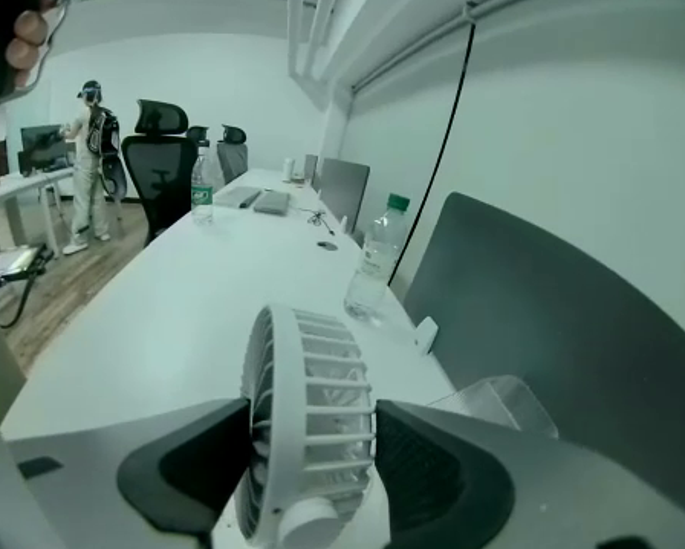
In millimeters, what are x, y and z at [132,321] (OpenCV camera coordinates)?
(-313, 68, 256)

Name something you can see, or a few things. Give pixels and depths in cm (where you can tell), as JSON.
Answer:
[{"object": "white fan", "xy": [308, 375]}, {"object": "worktop", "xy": [168, 318], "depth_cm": 28.7}]

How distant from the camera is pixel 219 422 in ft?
0.19

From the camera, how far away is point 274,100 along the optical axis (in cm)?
248.9

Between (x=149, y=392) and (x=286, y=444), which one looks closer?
(x=286, y=444)

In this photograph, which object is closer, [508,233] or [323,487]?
[323,487]

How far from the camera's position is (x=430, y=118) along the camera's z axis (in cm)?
90.4

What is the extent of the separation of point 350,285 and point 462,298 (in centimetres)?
18.9

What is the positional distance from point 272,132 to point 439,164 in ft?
8.58

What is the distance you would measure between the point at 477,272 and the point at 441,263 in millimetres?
78

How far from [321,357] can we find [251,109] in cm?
340.1

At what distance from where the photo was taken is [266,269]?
1.622ft

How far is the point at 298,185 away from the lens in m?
1.72

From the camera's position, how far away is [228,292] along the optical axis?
38.6 cm

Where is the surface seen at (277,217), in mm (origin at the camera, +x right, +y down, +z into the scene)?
(-247, -222, 854)

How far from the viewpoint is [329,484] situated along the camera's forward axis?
0.07 m

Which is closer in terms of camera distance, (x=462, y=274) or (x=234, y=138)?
(x=462, y=274)

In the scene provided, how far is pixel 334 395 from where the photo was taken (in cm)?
8.2
